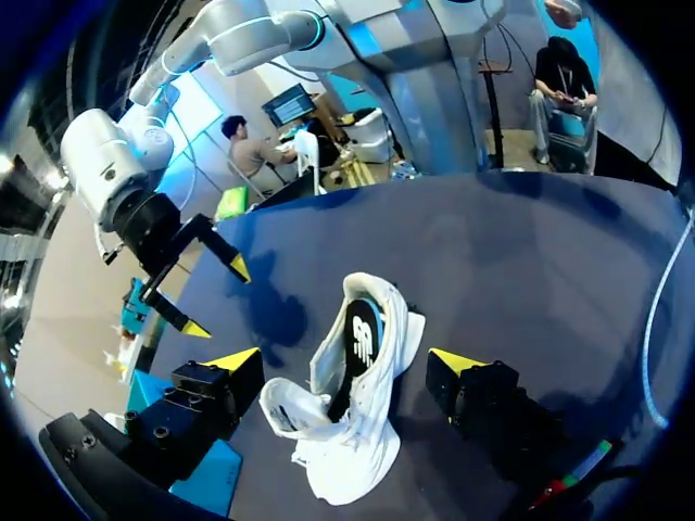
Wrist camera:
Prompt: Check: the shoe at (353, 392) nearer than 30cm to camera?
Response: yes

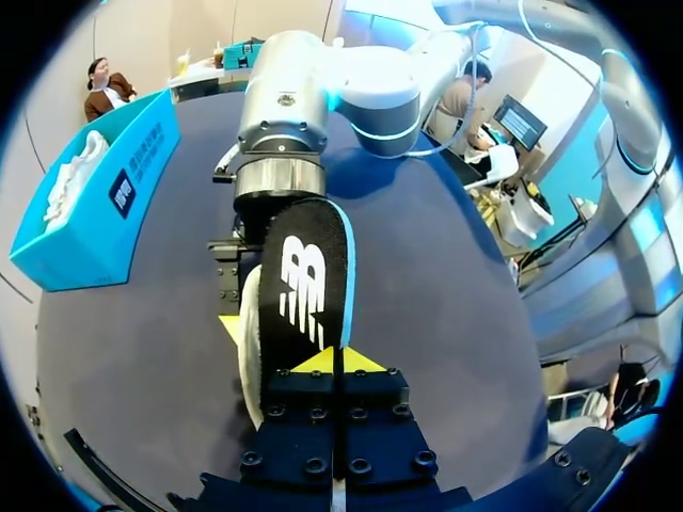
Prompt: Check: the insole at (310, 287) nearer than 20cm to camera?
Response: yes

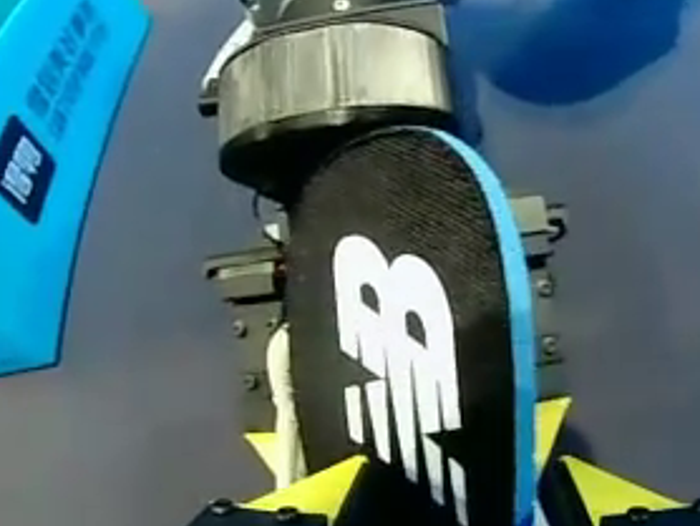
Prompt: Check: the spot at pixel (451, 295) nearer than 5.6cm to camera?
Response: no

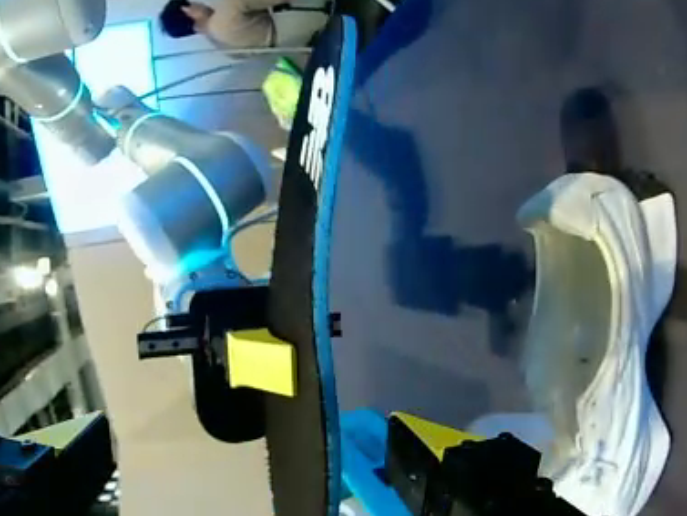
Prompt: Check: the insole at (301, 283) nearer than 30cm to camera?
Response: yes

